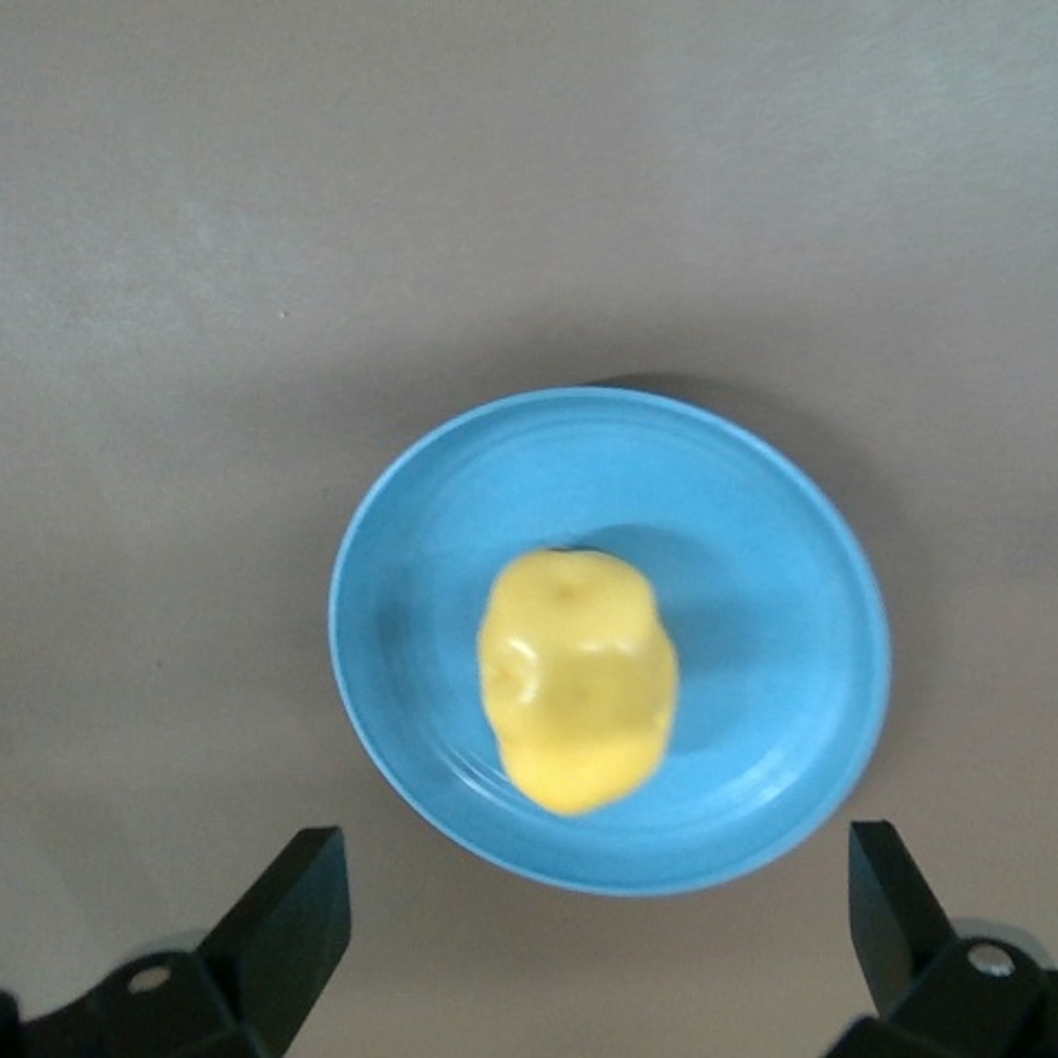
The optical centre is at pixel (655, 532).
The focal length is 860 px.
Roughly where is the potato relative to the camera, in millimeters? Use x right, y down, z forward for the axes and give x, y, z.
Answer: (-26, 46, 275)
